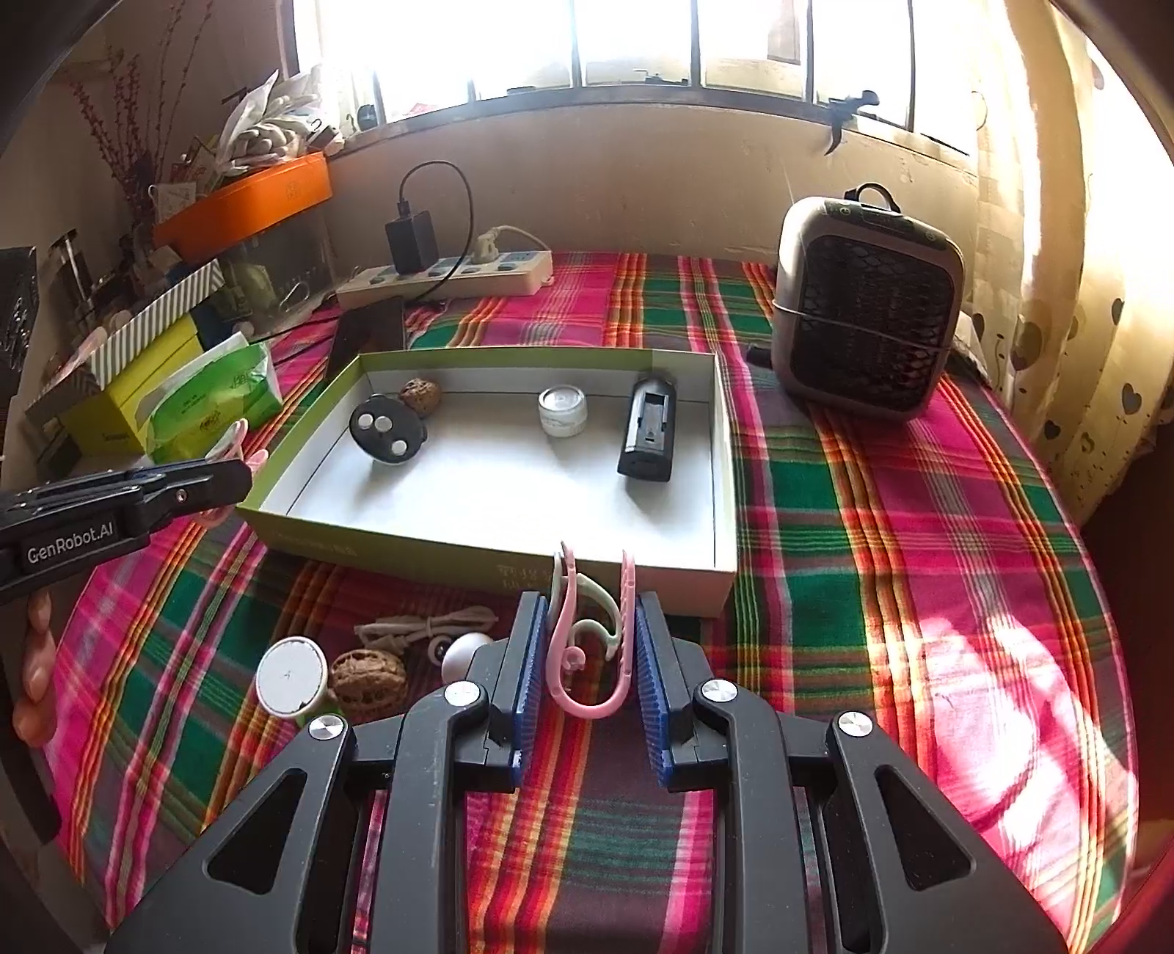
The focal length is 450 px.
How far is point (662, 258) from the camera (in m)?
0.47
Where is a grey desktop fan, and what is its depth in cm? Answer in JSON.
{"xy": [866, 301], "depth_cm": 20.1}
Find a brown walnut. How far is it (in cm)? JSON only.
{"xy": [420, 395], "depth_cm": 25.8}
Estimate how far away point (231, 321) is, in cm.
45.4
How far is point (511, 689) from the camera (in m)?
0.08
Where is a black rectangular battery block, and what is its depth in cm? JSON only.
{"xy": [650, 430], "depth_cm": 22.2}
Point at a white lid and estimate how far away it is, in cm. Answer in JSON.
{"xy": [563, 412], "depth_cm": 24.3}
